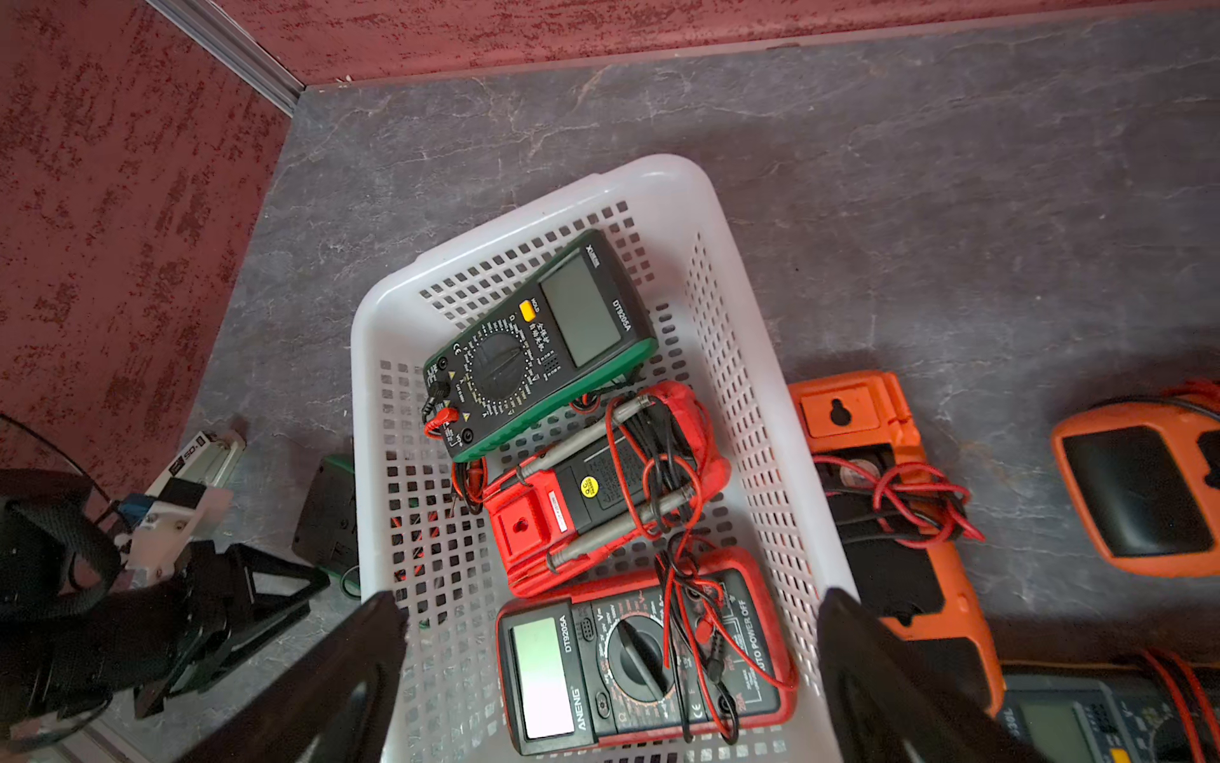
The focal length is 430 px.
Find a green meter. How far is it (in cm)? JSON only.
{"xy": [534, 344], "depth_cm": 28.5}
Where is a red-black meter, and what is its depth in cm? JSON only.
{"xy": [641, 661], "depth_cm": 25.7}
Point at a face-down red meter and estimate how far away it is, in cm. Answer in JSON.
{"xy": [594, 489], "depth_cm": 27.8}
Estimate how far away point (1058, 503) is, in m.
0.25
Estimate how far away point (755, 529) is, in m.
0.28
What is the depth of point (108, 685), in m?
0.25
